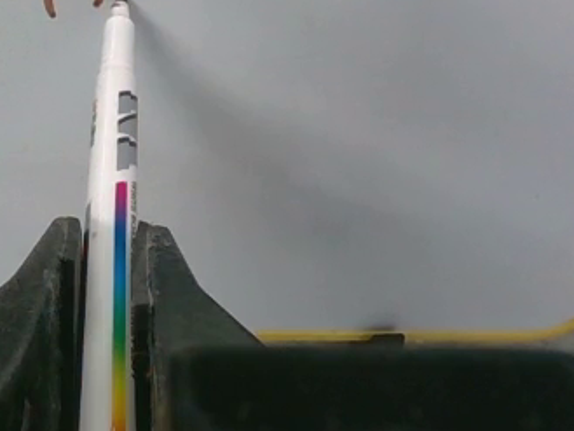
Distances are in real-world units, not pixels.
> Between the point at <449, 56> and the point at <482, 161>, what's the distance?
~2 inches.
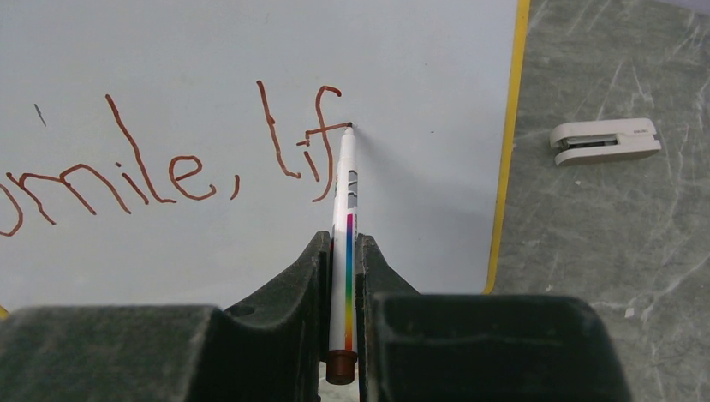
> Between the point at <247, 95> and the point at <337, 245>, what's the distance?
~4 inches.
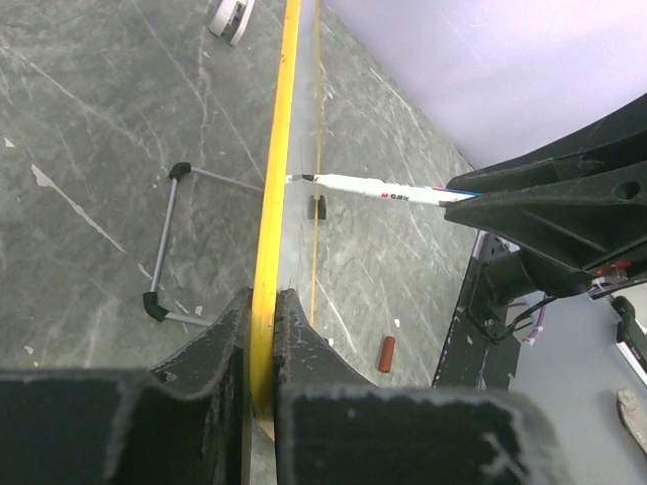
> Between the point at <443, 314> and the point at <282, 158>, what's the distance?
~19 inches.
